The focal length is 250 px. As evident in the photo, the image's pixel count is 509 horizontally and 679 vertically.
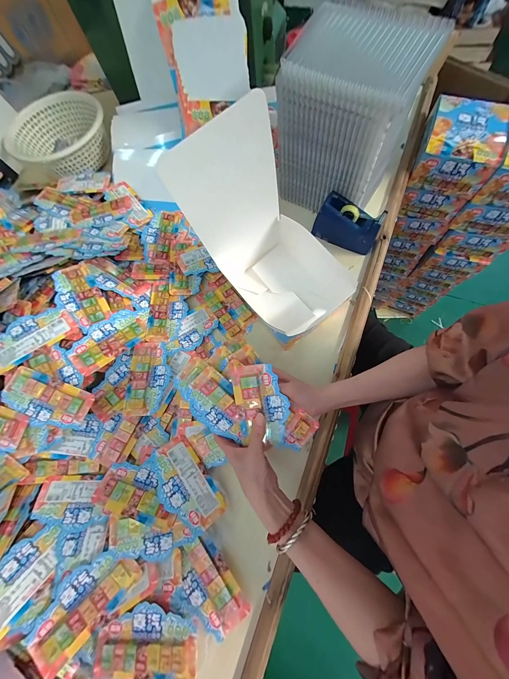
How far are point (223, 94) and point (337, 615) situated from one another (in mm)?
914

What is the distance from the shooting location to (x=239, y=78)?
19.98 inches

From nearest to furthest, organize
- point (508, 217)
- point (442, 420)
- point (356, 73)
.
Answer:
1. point (442, 420)
2. point (356, 73)
3. point (508, 217)

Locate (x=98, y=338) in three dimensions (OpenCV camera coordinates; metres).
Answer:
(-0.305, -0.001, 0.478)

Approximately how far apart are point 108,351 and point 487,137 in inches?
35.21

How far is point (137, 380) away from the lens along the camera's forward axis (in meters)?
0.465

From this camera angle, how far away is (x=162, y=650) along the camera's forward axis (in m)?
0.332

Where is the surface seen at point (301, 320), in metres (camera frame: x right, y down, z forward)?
(0.098, -0.039, 0.513)

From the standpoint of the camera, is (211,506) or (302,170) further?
(302,170)

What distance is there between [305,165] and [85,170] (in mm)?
599

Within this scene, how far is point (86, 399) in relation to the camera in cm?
43.0

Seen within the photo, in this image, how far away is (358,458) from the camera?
43.1cm

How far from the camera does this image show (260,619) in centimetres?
36.4

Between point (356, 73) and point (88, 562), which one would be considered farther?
point (356, 73)

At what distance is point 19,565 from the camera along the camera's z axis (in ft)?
1.197

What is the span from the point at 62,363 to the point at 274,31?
3.036ft

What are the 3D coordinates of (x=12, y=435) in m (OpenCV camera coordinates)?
(-0.400, 0.159, 0.406)

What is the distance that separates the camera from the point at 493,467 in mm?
193

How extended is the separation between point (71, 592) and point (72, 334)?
0.404 m

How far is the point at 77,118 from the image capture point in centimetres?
73.9

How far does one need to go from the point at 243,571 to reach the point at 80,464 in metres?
0.334

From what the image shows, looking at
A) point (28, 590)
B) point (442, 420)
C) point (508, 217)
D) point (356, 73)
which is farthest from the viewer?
point (508, 217)

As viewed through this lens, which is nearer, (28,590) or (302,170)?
(28,590)
